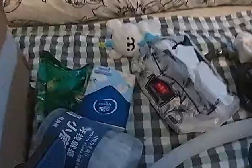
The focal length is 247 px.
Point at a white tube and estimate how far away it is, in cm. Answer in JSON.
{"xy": [197, 149], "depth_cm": 23.3}
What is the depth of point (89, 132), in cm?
19.4
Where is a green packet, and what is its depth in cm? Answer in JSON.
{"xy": [58, 82], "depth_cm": 25.5}
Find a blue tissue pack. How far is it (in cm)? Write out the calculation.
Position in the image: (106, 102)
Edge pixels: (86, 88), (130, 103)
Span in the image = √((130 - 86)² + (103 - 88)²) = 46 px
True span ≈ 5.0 cm
Depth = focal length × true span / span in the image = 247 × 5.0 / 46 = 26.8 cm
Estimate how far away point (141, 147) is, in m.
0.223
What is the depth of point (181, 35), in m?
0.303
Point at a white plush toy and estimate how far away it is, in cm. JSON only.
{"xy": [130, 38], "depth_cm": 29.2}
